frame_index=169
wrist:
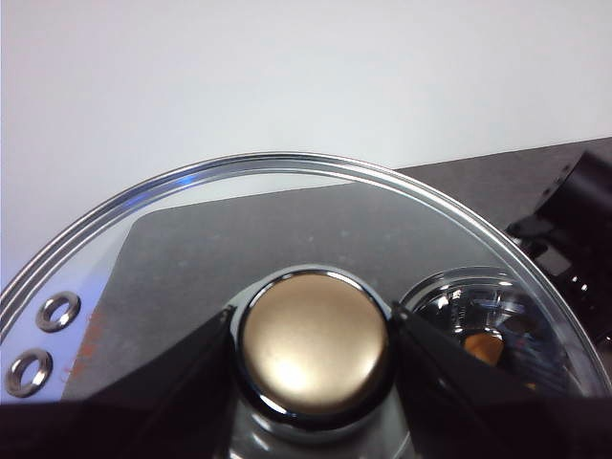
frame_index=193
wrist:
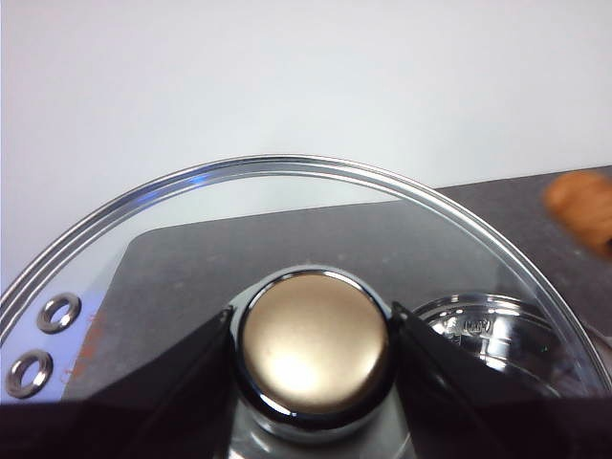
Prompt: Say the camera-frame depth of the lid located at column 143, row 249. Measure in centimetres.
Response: Estimated at 88.7 centimeters.

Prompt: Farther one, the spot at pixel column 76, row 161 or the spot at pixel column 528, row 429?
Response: I'd go with the spot at pixel column 76, row 161.

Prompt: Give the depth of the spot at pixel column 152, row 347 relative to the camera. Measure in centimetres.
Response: It's about 66.4 centimeters away.

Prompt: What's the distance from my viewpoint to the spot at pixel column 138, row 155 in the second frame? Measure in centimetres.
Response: Roughly 84.7 centimeters from the viewpoint.

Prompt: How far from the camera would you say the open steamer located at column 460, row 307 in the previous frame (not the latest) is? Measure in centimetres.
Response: Close to 47.5 centimeters.

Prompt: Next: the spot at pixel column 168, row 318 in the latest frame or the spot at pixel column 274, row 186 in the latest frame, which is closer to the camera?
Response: The spot at pixel column 168, row 318 in the latest frame, by the look of it.

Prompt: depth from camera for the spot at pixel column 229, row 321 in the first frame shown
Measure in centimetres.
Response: Estimated at 11.5 centimeters.

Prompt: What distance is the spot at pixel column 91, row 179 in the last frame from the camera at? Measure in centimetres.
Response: Close to 85.9 centimeters.

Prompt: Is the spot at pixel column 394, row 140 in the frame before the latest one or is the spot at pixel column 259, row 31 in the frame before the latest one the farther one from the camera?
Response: The spot at pixel column 394, row 140 in the frame before the latest one is the more distant one.

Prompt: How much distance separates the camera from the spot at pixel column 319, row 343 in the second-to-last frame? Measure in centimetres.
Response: The spot at pixel column 319, row 343 in the second-to-last frame sits about 10.1 centimeters away.

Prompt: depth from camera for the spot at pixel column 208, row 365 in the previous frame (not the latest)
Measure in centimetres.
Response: 9.6 centimeters or so.

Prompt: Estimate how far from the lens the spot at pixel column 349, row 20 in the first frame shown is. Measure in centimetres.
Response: The depth is 77.5 centimeters.

